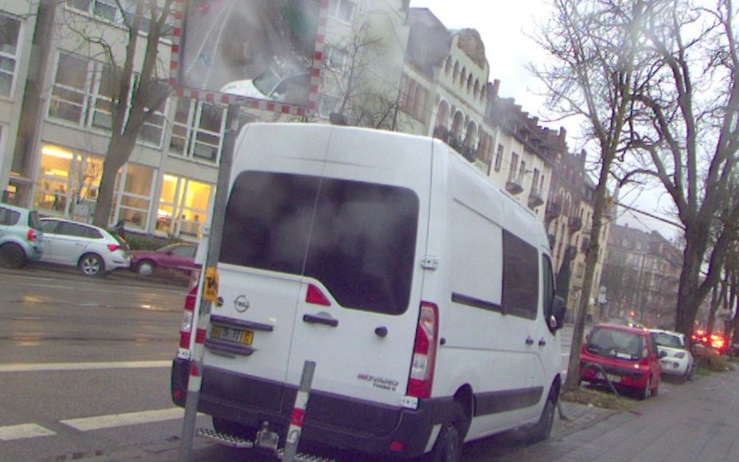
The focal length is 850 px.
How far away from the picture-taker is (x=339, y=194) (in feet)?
19.1

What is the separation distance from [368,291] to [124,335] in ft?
24.5

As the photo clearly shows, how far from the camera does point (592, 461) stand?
850 cm

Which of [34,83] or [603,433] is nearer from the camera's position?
[603,433]

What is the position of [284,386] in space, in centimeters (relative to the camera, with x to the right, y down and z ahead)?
(-58, 102, 575)

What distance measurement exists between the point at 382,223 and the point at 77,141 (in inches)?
1315

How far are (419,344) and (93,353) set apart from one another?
18.8 feet

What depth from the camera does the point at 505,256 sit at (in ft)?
23.4

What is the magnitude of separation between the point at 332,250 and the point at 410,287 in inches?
23.9

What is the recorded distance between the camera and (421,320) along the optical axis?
556cm

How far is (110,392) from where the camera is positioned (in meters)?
8.00

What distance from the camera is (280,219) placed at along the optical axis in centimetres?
550

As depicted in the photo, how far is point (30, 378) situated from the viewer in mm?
7929

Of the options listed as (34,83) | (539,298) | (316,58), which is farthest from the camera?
(34,83)

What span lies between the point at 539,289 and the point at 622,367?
10.0 m

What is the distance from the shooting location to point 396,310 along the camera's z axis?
558 centimetres

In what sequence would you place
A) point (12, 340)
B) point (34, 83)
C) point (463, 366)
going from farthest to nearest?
point (34, 83) → point (12, 340) → point (463, 366)

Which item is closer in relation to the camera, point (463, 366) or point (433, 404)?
point (433, 404)

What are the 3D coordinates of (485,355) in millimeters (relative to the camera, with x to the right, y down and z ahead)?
(923, 955, 6660)

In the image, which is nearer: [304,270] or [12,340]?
[304,270]

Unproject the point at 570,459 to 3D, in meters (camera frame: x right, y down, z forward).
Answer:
(2.05, 2.24, 8.44)

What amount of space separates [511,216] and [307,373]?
2554 mm

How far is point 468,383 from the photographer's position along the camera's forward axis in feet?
20.6
